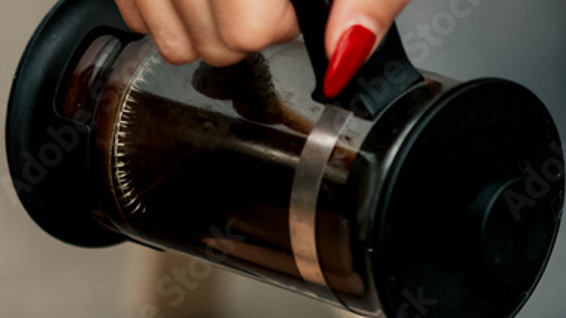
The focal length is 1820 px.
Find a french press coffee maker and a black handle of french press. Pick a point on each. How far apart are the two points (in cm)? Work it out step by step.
French press coffee maker: at (292, 162), depth ≈ 50.7 cm
Black handle of french press: at (314, 15), depth ≈ 49.9 cm
Offset in the image plane ≈ 4.0 cm
Depth offset = 50.7 - 49.9 = 0.8 cm
Distance = √(offset in the image plane² + depth offset²) = √(4.0² + 0.8²) = 4.1 cm
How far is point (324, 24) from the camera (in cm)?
49.5
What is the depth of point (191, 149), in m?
0.529
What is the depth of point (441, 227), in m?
0.498
